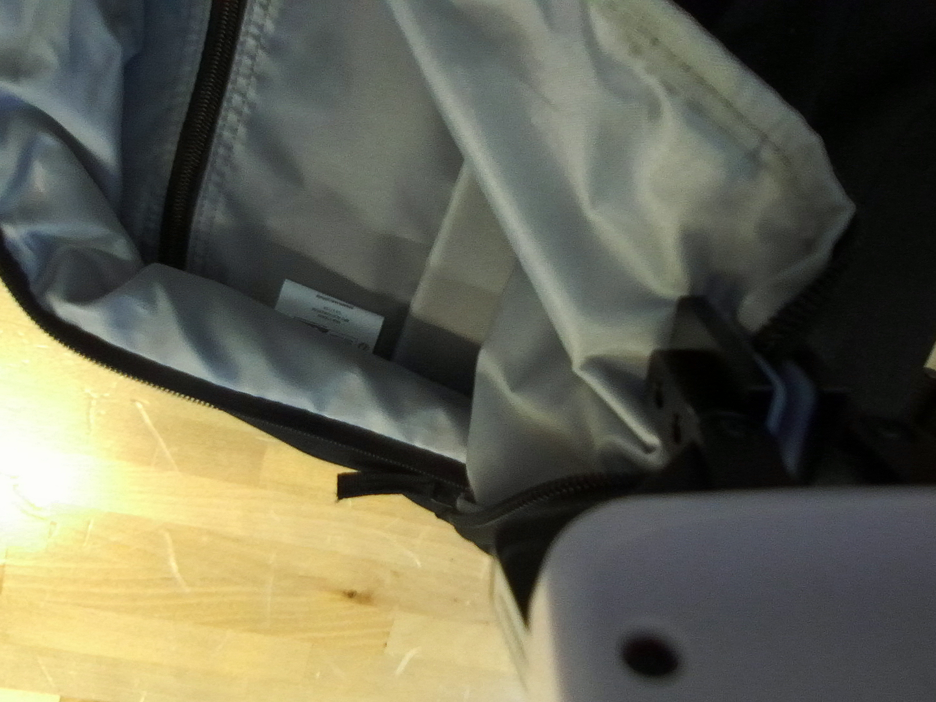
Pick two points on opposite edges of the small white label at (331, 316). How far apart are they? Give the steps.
Real size ≈ 4.5 cm
Edges: (278, 296), (378, 335)
Apparent size = √((378 − 278)² + (335 − 296)²) = 107 px
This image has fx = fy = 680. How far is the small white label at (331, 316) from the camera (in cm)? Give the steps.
Distance = focal length × real size / apparent size = 680 × 4.5 / 107 = 28.6 cm
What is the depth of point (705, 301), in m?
0.146
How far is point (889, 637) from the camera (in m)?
0.065
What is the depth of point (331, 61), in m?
0.271
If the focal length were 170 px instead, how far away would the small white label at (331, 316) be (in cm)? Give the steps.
Distance = focal length × real size / apparent size = 170 × 4.5 / 107 = 7.1 cm
